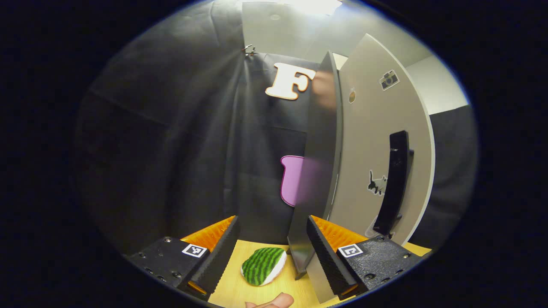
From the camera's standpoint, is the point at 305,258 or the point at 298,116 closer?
the point at 305,258

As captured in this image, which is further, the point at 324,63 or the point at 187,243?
the point at 324,63

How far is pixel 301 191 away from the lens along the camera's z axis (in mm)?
587

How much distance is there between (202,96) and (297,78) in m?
0.555

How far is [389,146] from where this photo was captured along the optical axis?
17.3 centimetres

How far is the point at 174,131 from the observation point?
11.93 inches

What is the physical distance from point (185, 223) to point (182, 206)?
0.286ft

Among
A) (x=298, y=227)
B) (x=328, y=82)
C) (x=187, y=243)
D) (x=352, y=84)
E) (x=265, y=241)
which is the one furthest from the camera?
(x=265, y=241)

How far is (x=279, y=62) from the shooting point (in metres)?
0.683

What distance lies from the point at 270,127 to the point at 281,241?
743mm

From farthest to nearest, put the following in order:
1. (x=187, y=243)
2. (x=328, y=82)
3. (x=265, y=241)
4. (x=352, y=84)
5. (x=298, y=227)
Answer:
(x=265, y=241) → (x=298, y=227) → (x=328, y=82) → (x=352, y=84) → (x=187, y=243)

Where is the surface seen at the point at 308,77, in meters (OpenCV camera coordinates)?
(0.210, -0.548, 0.681)

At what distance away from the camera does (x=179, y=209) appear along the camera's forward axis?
1.179 ft

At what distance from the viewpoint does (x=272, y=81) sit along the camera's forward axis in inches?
26.63

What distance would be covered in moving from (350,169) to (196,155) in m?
0.488

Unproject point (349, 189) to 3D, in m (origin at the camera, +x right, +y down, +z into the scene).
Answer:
(0.175, 0.088, 0.277)

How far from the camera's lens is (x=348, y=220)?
0.241 m

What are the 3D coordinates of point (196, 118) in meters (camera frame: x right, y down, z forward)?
(-0.268, -0.151, 0.401)

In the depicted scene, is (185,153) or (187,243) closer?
(187,243)

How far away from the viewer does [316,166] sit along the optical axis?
46.1 cm

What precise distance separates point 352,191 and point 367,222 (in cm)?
9.4

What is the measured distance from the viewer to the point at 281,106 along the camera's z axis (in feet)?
2.210

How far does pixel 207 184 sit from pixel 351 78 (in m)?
0.663
